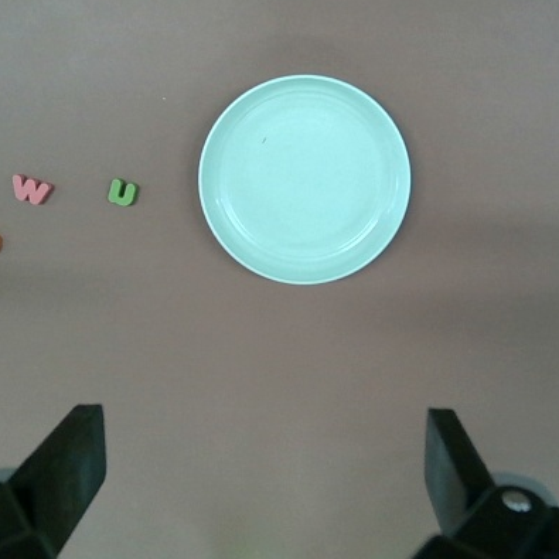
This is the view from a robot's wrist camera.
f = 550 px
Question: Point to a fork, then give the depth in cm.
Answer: This image doesn't seem to have a fork in it.

Question: Which direction, up or down in its own view, must the hand go to point right at the green plate at x=303, y=177? Use a full sentence.
Answer: To aim directly at the green plate at x=303, y=177, the end effector must shift, in its own camera frame, up.

